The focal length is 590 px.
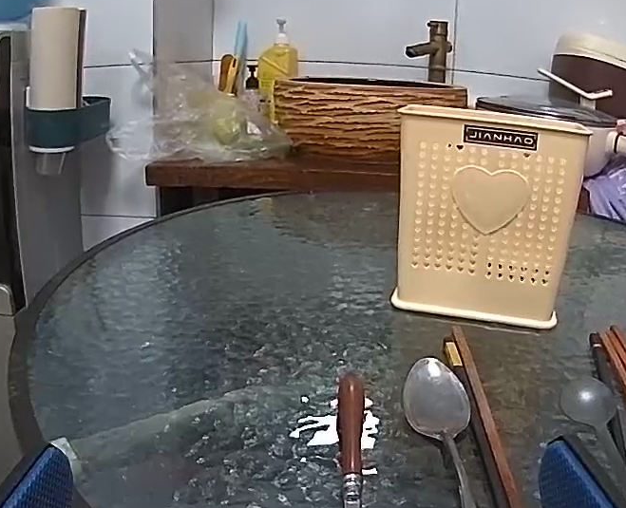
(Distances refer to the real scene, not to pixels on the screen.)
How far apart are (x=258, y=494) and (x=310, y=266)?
0.309 metres

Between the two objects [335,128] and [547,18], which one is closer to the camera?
[335,128]

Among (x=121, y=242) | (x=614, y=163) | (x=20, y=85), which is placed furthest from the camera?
(x=614, y=163)

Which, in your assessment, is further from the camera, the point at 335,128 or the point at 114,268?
the point at 335,128

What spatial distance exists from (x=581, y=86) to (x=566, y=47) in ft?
0.360

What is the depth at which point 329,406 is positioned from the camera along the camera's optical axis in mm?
332

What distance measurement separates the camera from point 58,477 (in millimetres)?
100

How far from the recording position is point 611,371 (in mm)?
361

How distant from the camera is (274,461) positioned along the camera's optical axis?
28.1 centimetres

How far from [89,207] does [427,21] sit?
844 millimetres

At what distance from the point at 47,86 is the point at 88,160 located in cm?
27.6

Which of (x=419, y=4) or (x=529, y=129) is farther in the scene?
(x=419, y=4)

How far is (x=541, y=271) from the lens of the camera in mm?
416

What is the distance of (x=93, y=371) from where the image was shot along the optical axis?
13.93 inches

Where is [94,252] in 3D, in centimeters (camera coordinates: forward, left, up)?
(56.5, 22.2, 0.3)

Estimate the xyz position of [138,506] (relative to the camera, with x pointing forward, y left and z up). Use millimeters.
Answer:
(244, 81, -117)

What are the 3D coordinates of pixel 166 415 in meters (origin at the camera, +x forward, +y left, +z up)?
(0.316, 0.083, -0.092)

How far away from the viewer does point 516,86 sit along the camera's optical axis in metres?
1.342

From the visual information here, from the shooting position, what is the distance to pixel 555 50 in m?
1.292

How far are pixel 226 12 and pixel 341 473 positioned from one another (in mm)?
1306

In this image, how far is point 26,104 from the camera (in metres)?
0.835

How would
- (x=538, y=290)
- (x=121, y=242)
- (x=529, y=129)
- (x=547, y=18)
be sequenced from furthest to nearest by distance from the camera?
(x=547, y=18) → (x=121, y=242) → (x=538, y=290) → (x=529, y=129)

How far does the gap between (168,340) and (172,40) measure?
0.861m
